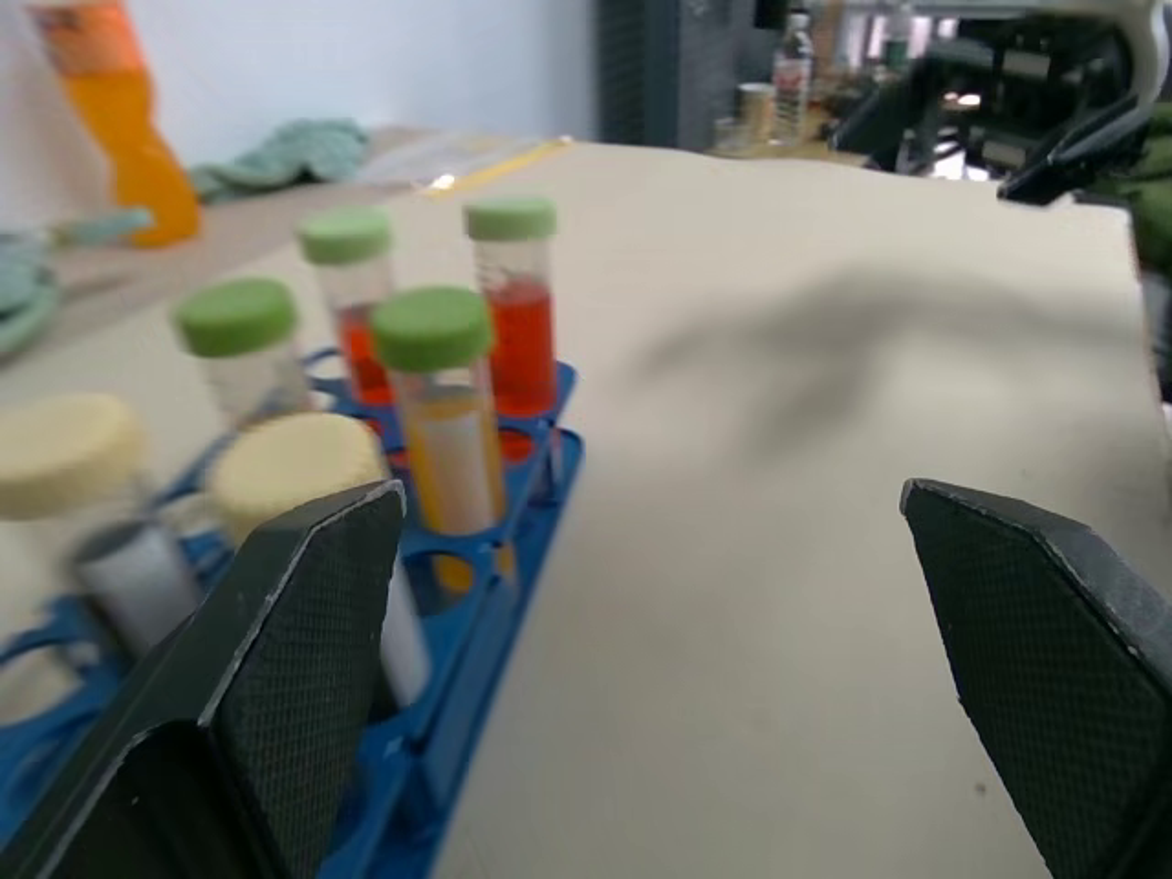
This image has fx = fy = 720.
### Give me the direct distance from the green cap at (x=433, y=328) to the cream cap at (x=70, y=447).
Roughly 8.6 centimetres.

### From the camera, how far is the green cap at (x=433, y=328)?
18.5 centimetres from the camera.

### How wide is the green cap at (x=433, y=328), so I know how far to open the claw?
About 3.0 centimetres.

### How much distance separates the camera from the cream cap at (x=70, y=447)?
15.9 centimetres, roughly.

